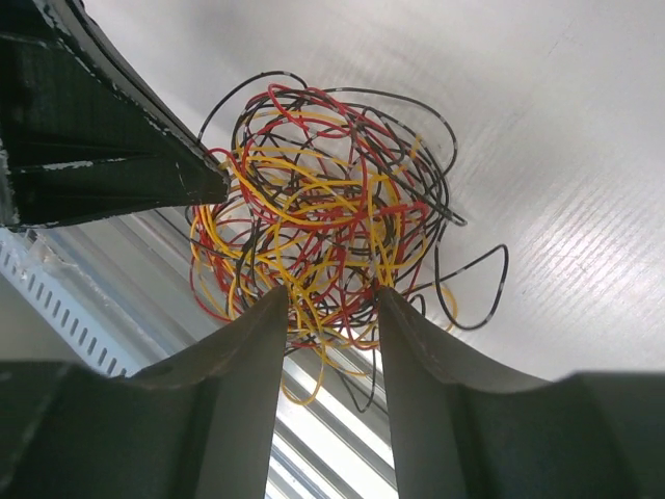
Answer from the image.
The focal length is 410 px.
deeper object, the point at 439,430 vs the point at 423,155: point at 423,155
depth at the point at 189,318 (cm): 26.9
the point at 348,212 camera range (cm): 20.3
